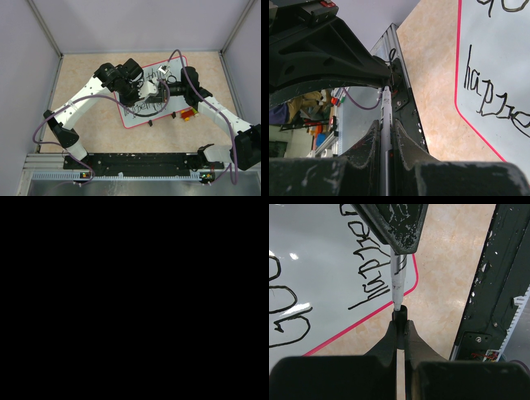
Prompt: I need to know if the white marker near 385,110 is closer than 200 mm to the camera.
Response: yes

Prompt: Could you estimate how far the spot at 515,90 is from the camera?
Response: Roughly 203 mm from the viewpoint.

Prompt: With the spot at 284,37 as zero, what's the depth of the spot at 327,121?
Response: Close to 3415 mm.

